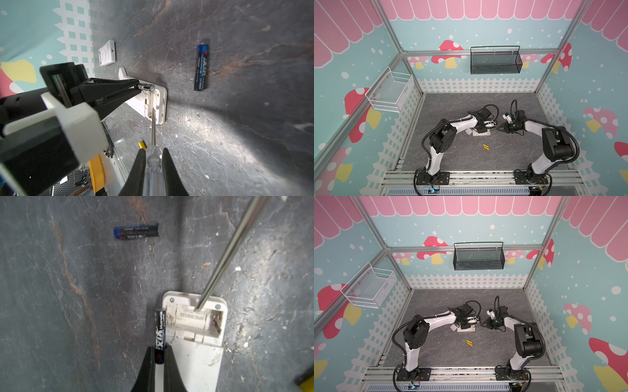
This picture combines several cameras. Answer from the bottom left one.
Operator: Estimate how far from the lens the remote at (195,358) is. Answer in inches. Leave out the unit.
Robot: 3.8
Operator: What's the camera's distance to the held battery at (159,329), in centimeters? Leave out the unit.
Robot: 9.3
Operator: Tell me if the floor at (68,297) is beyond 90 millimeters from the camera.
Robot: yes
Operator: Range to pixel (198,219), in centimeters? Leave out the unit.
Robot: 9.2
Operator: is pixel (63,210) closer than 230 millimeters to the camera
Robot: yes
